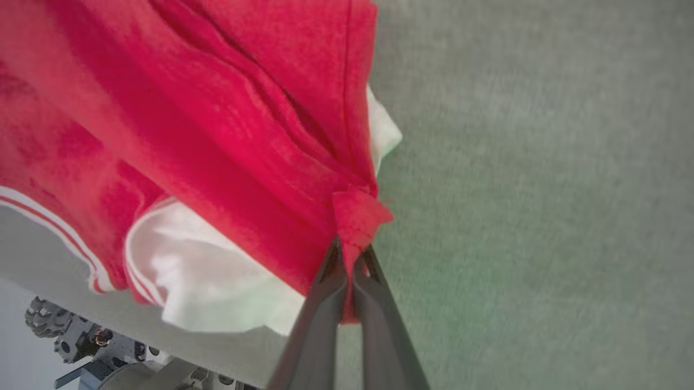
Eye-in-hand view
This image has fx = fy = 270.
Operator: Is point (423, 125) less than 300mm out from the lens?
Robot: Yep.
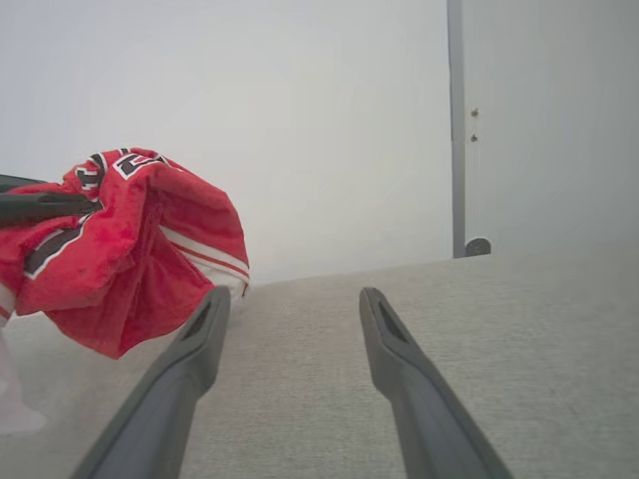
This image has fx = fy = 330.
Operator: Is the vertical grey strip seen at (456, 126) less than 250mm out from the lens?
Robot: Nope.
